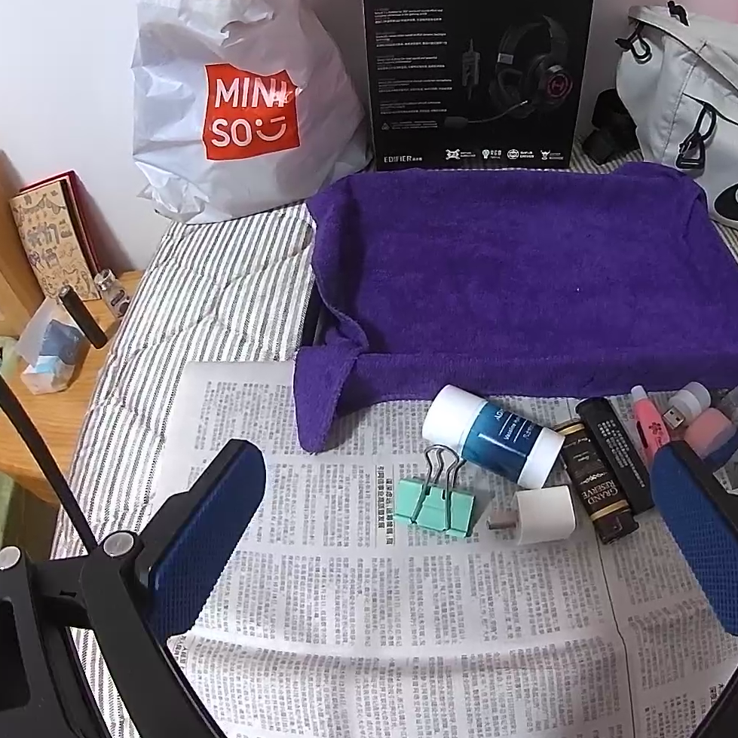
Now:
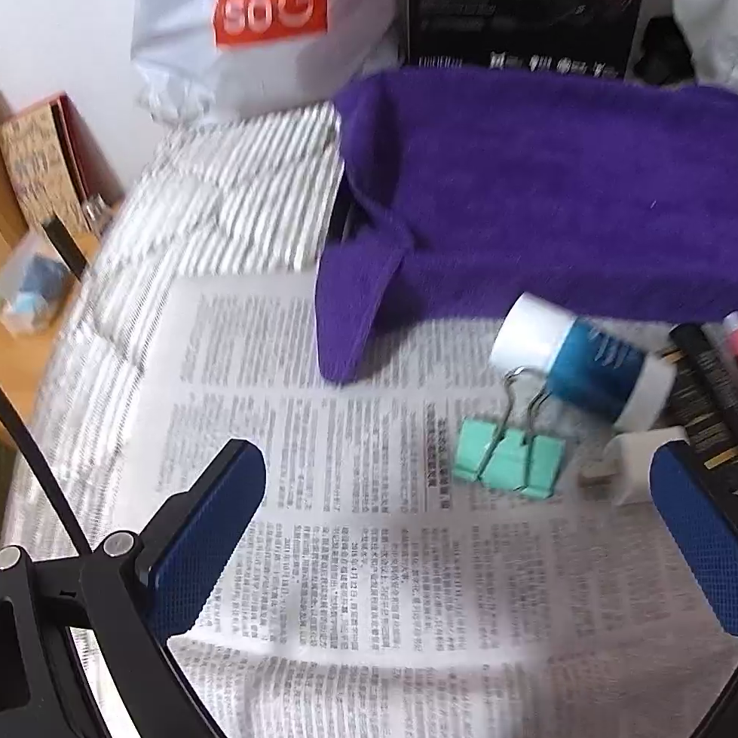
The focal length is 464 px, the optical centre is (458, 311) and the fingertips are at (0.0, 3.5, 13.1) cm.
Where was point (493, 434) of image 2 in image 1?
[421, 491]
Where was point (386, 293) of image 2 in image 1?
[344, 386]
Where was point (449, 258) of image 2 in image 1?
[392, 357]
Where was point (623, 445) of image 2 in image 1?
[518, 499]
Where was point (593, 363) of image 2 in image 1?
[498, 437]
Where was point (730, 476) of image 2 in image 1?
[618, 523]
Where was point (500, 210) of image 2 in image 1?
[443, 306]
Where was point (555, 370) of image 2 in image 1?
[468, 443]
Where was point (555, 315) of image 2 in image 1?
[471, 402]
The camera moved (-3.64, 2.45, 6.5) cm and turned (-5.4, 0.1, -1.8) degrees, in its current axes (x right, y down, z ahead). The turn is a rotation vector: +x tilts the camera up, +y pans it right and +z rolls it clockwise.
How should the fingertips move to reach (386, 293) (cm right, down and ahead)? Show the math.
In image 1: (344, 386)
Lens distortion: small
With the camera's turn undone = (344, 386) rotated by (5.4, -0.1, 1.8) degrees = (343, 338)
Shift in y = 338 - 293 = 45 px
Pixels from centre = 338 - 311 = 27 px
Depth = (focal length * move down - pixels from centre * move ahead) / shift = (464 * 2.45 - 27 * 6.5) / 45 = (1136.8 - 175.5) / 45 = 961.3 / 45 = 21.4 cm
Right of the camera = (x - centre x) * depth / focal length = (386 - 458) * 21.4 / 464 = -3.3 cm
Down from the camera = (y - centre y) * depth / focal length = (293 - 311) * 21.4 / 464 = -0.8 cm
Offset = (right, down, depth) - fingertips = (-3.3, -0.8, 21.4) - (0.0, 3.5, 13.1) = (-3.3, -4.3, 8.3) cm
Between the fingers? no
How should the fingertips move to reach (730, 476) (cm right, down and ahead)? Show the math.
In image 1: (618, 523)
Lens distortion: too large to triangulate
Depth by eye ≈ 16.9 cm
Right of the camera ≈ 11.9 cm
Down from the camera ≈ 7.2 cm
Offset = (right, down, depth) - fingertips = (11.9, 7.2, 16.9) - (0.0, 3.5, 13.1) = (11.9, 3.7, 3.8) cm
Between the fingers? no
